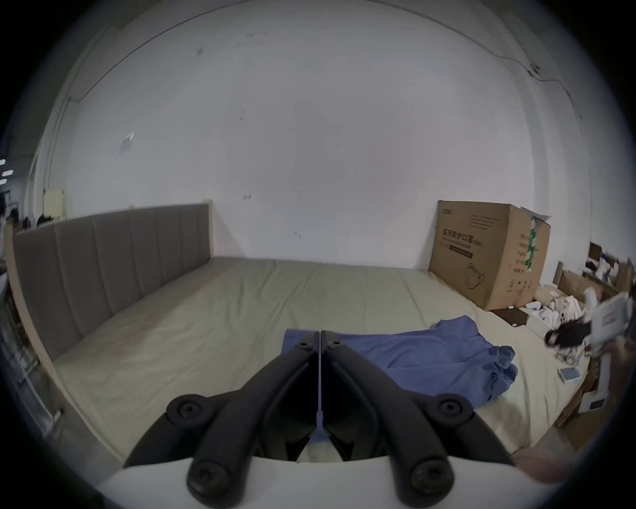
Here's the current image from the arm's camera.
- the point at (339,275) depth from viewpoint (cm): 97.3
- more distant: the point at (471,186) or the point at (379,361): point at (471,186)
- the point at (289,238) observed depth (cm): 115.3
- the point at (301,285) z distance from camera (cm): 81.3
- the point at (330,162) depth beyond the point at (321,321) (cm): 47.9
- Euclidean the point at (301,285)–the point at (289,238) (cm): 42.9
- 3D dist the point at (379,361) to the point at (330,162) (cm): 103.8
